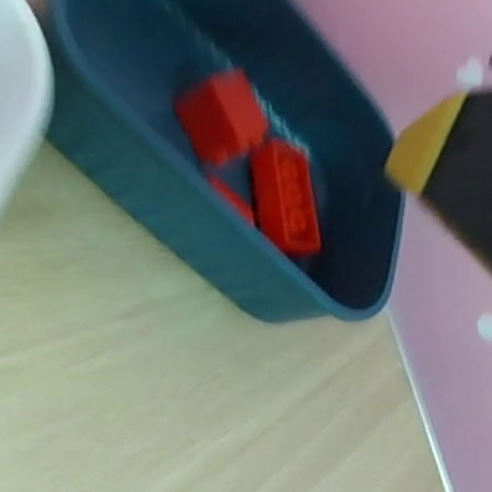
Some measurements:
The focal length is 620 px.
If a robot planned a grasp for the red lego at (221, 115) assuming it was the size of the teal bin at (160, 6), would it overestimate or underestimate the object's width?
overestimate
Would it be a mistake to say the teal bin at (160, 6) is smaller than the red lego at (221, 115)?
yes
